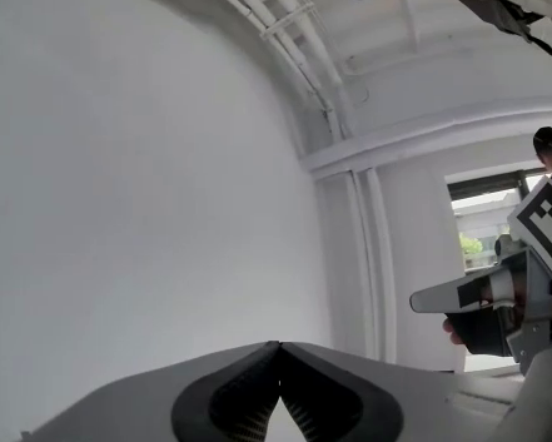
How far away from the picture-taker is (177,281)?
1.690 ft

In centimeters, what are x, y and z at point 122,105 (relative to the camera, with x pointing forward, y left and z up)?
(48.4, 49.8, 39.9)

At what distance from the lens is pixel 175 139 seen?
64.3 centimetres

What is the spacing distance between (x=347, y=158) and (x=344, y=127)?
0.35 m

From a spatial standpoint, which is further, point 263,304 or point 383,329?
point 383,329

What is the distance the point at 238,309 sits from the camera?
67.0 centimetres

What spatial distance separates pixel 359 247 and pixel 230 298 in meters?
1.17

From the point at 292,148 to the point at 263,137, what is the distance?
0.40 m

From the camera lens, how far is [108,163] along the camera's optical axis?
0.43 metres

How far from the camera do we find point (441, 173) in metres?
1.30

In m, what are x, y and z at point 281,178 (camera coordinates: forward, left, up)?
(1.218, -0.032, 0.275)

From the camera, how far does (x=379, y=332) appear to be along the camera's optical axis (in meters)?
1.24

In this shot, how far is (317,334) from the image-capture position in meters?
1.13

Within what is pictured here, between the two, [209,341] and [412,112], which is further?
[412,112]

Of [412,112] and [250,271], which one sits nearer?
[250,271]

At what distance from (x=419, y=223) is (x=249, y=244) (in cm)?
138.3

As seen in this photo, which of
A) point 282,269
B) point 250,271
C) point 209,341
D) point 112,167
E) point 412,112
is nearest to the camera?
point 112,167

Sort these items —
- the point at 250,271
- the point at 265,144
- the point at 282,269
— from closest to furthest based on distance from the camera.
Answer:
1. the point at 250,271
2. the point at 282,269
3. the point at 265,144

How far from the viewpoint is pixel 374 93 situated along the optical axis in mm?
1587

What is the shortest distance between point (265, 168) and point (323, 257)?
2.754 feet

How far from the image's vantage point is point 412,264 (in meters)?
1.30

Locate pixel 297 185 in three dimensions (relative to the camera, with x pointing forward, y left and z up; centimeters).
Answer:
(139.3, -15.6, 26.0)

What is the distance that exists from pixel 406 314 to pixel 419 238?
0.63 m
